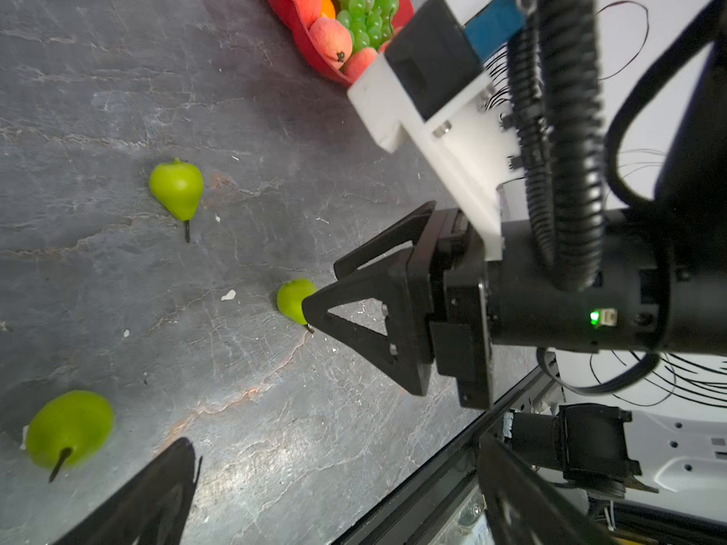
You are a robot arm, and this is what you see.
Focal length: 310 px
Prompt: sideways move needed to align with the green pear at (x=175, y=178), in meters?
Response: left 0.097 meters

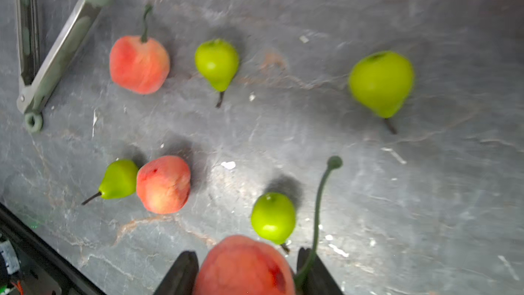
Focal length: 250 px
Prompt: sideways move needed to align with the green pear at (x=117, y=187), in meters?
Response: left 0.106 meters

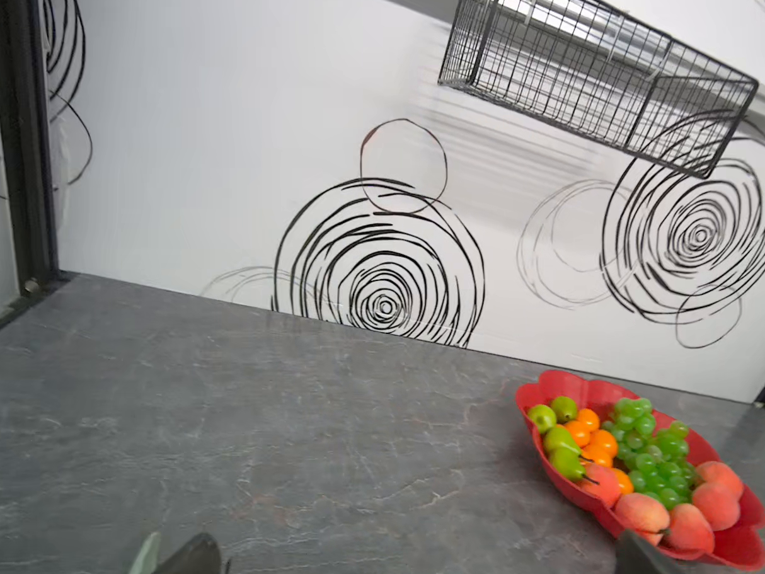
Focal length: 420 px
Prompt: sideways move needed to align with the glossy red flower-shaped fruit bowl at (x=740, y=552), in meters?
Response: right 0.285 meters

